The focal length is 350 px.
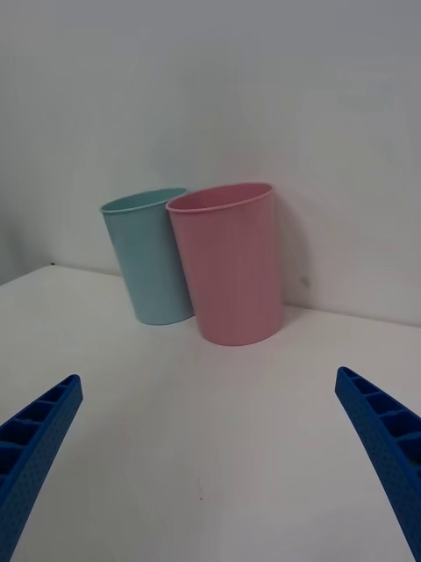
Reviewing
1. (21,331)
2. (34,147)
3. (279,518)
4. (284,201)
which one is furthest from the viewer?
(34,147)

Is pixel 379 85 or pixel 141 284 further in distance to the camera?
pixel 141 284

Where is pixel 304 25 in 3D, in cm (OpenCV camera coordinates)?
(12.3, -32.6, 42.9)

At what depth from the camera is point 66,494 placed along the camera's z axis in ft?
1.169

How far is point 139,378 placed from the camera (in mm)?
513

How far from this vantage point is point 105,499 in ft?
1.128

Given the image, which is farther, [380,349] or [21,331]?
[21,331]

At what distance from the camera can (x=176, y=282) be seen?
621 millimetres

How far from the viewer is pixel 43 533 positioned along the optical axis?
0.325 meters

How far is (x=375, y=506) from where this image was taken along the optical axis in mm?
290

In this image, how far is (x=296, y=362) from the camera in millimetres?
481

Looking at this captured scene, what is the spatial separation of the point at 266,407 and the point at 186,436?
0.332 ft

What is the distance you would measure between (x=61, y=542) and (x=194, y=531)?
0.124 metres

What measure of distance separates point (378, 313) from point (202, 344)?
0.281 metres

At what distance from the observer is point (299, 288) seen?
606mm

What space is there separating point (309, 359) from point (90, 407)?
12.16 inches

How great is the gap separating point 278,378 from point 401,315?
0.217 m

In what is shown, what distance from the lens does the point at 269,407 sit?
414 millimetres

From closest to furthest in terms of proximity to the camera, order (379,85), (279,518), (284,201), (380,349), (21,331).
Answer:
(279,518)
(379,85)
(380,349)
(284,201)
(21,331)

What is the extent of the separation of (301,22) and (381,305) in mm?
403

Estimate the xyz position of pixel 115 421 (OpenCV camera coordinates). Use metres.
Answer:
(-0.117, 0.177, 0.439)

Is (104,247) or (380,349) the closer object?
(380,349)

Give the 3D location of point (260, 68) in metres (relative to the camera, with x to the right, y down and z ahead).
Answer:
(0.077, -0.305, 0.485)
